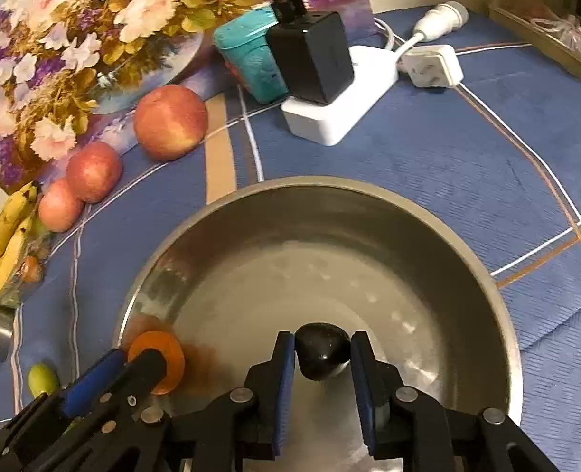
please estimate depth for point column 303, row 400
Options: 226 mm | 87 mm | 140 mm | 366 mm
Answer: 140 mm
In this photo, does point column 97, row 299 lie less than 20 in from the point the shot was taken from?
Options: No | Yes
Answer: Yes
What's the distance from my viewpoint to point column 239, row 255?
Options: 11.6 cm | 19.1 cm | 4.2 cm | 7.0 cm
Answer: 19.1 cm
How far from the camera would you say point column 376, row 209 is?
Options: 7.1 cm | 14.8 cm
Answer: 14.8 cm
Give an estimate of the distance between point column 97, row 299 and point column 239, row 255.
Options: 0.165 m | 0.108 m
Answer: 0.165 m
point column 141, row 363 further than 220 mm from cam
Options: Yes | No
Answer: No
